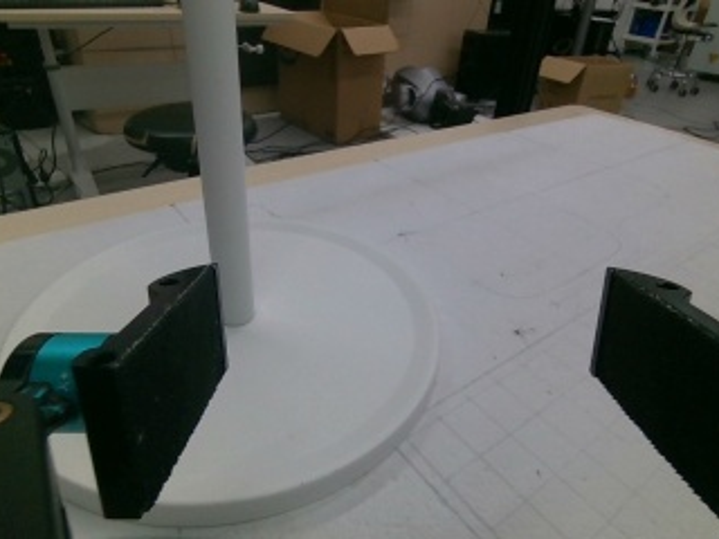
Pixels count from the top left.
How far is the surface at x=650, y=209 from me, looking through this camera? 42.0 centimetres
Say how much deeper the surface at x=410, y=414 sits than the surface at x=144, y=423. 13.8 centimetres
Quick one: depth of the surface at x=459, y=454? 20.2 centimetres
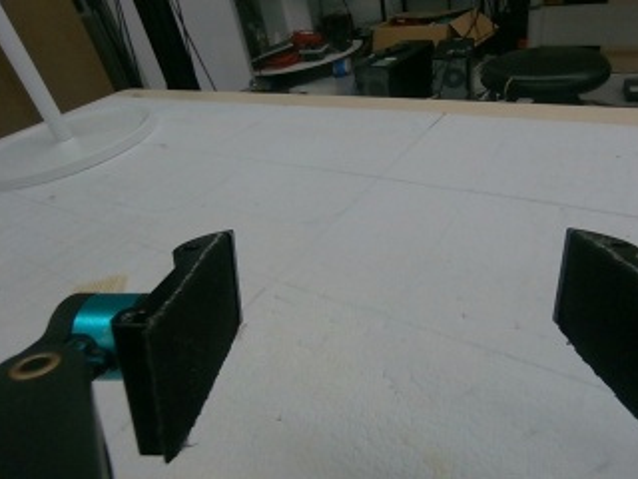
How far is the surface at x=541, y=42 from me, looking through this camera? 170.2 centimetres
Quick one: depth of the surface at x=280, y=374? 19.7 centimetres
